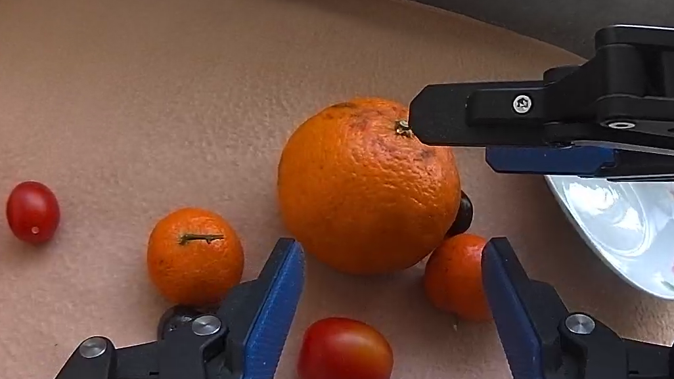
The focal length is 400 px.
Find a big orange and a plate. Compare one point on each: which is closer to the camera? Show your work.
Big orange: at (370, 199), depth ≈ 13.1 cm
Plate: at (640, 228), depth ≈ 24.4 cm
Comparison: 13.1 < 24.4
Closer to the camera: big orange
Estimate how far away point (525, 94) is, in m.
0.096
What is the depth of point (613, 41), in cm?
6.8
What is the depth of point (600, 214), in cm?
23.9
